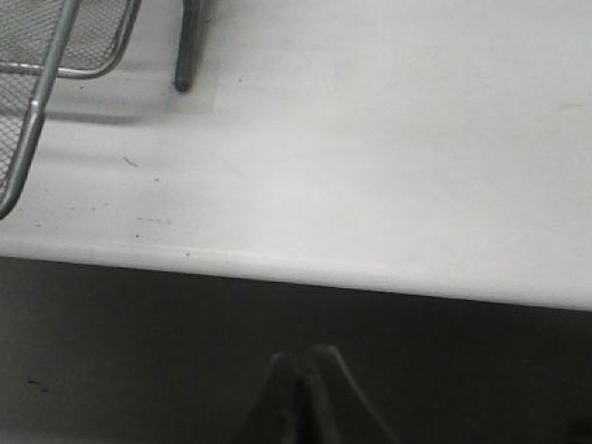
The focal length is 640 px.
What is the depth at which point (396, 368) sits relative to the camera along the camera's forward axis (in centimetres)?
105.0

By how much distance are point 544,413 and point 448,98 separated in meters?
0.775

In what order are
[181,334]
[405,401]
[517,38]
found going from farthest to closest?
[181,334] > [405,401] > [517,38]

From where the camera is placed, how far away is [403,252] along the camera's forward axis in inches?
14.16

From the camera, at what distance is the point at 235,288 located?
1.080m

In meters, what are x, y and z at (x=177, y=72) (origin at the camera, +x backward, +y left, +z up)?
(-0.403, 0.074, 0.094)

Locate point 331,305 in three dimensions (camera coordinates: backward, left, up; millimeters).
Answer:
(-1094, -61, -144)

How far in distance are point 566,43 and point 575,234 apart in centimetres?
13.5

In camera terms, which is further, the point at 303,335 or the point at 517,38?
the point at 303,335

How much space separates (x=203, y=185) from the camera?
379 millimetres

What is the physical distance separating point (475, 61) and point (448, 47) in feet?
0.066

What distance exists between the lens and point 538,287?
1.149 feet

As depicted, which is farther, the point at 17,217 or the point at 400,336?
the point at 400,336

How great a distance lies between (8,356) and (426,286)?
0.953 meters

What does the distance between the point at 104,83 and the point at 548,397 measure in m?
0.883

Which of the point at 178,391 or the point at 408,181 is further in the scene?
the point at 178,391

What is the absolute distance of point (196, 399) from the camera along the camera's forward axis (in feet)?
3.449

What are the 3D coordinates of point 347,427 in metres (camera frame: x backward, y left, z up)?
(-0.084, -0.007, -0.027)

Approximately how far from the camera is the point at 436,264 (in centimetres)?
35.6

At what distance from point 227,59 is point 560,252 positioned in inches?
9.24

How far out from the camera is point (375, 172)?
0.381 metres

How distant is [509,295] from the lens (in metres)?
0.352

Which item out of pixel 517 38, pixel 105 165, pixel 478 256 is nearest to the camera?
pixel 478 256
